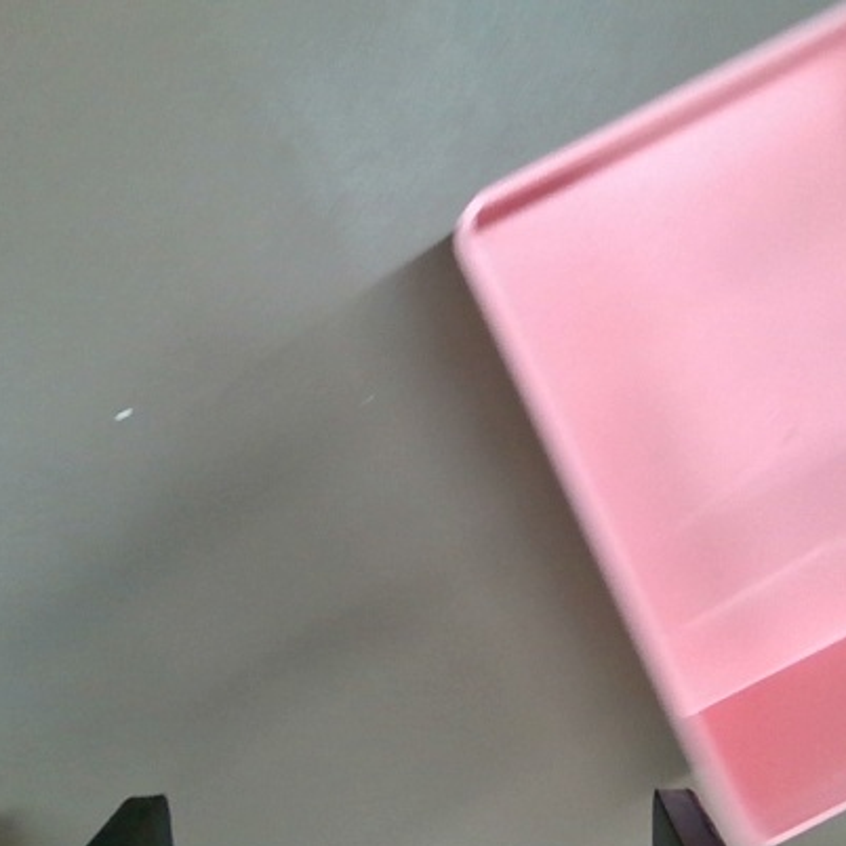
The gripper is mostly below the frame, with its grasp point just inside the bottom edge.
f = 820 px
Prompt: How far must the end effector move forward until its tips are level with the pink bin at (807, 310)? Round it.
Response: 10 inches

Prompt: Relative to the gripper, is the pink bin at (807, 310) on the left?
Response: No

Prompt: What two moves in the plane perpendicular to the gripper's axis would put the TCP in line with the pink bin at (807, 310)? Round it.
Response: 7 inches right, then 5 inches up

